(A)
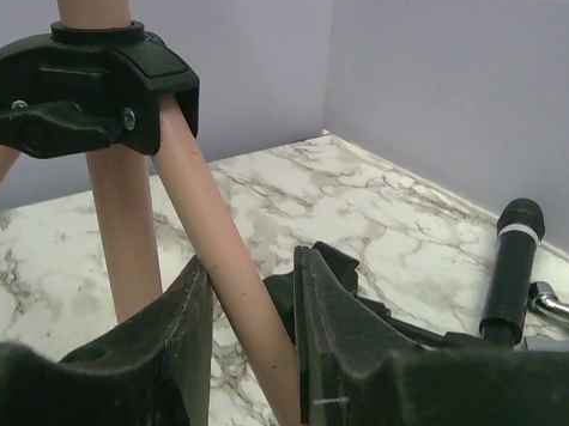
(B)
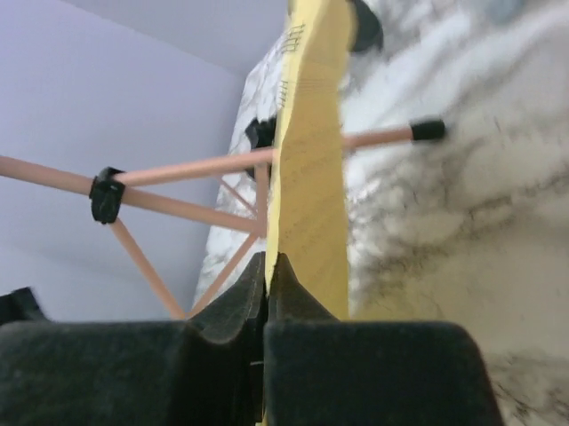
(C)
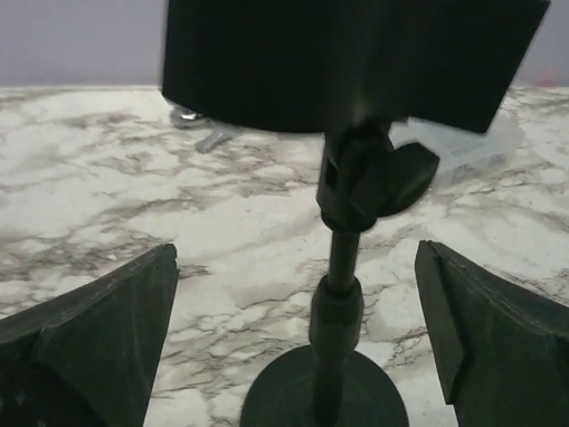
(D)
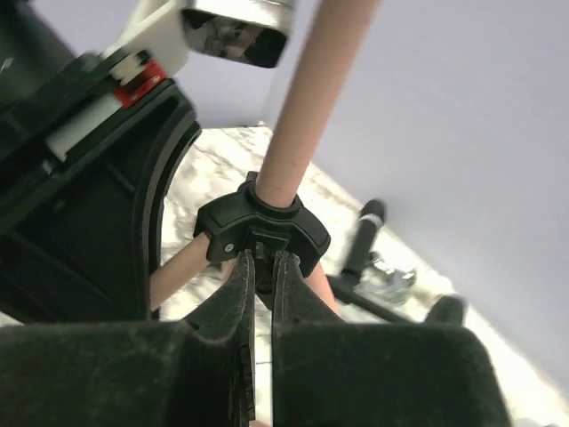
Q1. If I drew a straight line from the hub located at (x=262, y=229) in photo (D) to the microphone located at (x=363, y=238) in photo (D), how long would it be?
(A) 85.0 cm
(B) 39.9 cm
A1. B

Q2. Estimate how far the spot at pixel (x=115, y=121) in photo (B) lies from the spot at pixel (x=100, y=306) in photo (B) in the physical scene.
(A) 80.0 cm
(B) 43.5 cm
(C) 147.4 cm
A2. B

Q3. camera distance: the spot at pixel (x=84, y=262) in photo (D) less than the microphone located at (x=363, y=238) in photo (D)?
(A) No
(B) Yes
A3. B

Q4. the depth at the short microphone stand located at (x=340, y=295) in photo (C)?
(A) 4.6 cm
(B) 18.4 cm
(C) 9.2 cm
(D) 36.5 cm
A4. B

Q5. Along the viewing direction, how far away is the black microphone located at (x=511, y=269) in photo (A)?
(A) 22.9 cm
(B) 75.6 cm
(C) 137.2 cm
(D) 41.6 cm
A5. D

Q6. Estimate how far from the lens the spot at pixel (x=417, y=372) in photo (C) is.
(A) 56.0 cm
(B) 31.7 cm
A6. B

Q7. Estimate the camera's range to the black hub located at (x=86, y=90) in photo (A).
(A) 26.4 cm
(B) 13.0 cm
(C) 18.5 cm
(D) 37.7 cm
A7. B

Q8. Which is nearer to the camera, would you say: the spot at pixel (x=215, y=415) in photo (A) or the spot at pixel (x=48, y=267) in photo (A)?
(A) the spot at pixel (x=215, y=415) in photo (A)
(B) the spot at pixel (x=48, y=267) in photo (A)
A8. A

